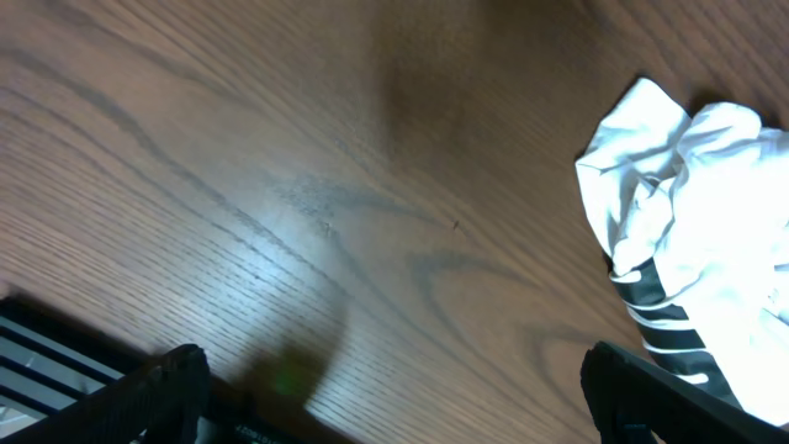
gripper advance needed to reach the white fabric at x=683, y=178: 0.208 m
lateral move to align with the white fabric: 0.212 m to the right
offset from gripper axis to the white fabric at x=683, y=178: 0.212 m to the right, 0.027 m down
